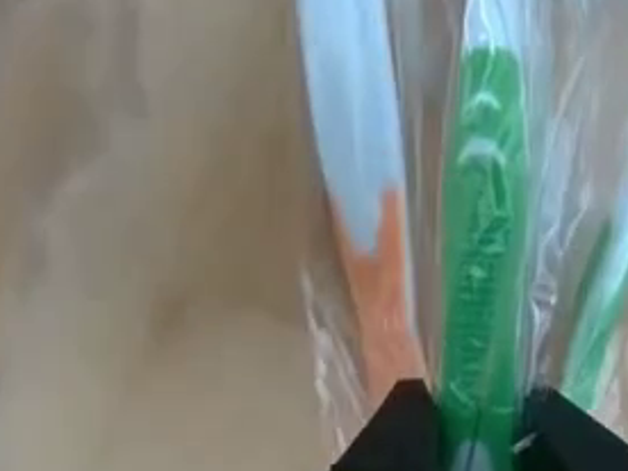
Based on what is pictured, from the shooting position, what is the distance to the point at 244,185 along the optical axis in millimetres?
126

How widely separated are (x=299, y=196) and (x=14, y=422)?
0.194 ft

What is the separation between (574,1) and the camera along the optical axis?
12.1 centimetres

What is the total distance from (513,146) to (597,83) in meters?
0.041

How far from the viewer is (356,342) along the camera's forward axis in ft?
0.443

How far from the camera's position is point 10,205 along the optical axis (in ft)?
0.382

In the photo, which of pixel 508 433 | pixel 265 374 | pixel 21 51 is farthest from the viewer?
pixel 265 374

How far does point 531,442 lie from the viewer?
3.33 inches

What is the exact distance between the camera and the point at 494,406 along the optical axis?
0.298 ft

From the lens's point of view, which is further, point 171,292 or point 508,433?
point 171,292

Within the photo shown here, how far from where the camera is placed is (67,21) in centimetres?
11.3

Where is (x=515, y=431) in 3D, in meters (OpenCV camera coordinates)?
(0.026, 0.026, 0.093)

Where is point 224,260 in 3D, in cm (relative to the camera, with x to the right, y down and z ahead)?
(-1.5, 0.4, 12.8)

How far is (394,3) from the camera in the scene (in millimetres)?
116

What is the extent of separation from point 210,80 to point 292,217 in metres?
0.026

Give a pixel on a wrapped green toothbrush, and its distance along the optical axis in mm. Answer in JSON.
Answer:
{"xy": [474, 285], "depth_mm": 94}

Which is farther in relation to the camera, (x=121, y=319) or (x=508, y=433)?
(x=121, y=319)

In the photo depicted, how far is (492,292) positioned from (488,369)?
0.010 m
